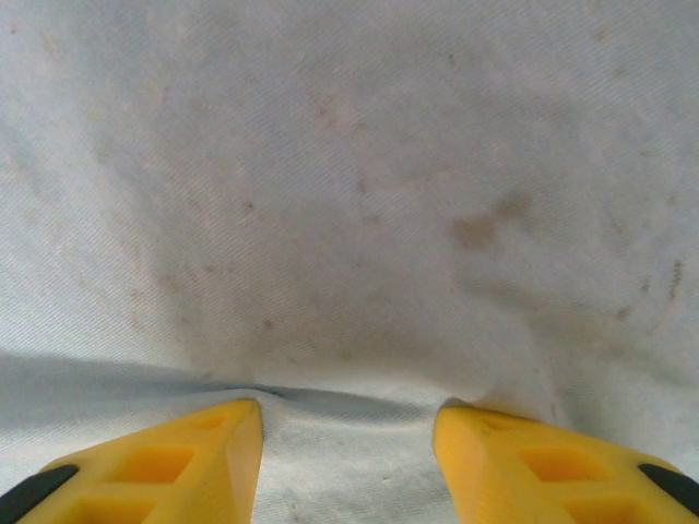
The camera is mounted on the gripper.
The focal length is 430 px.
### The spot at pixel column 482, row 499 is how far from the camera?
7.2 centimetres.

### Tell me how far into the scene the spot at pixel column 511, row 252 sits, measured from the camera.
6.9 centimetres.

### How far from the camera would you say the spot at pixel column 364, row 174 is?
6.6 centimetres.

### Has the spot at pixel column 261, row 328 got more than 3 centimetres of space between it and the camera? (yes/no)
Yes.

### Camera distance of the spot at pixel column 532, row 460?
7.0 centimetres.

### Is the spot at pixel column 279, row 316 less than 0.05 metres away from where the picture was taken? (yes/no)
No.

